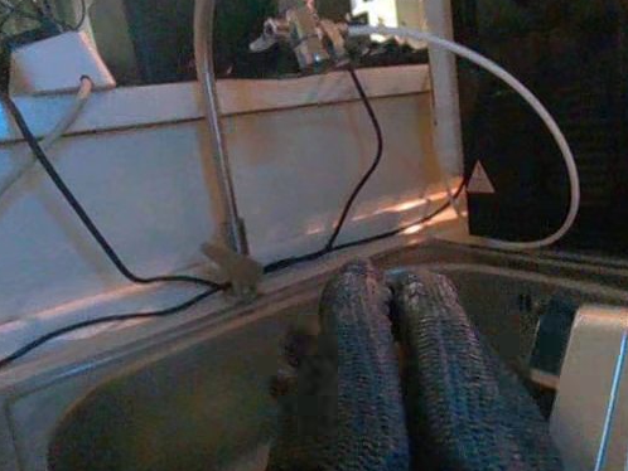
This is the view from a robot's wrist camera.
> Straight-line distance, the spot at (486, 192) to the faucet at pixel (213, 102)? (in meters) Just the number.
0.341
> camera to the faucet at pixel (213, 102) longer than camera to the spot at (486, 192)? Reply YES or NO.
NO
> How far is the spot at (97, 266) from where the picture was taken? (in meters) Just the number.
0.523
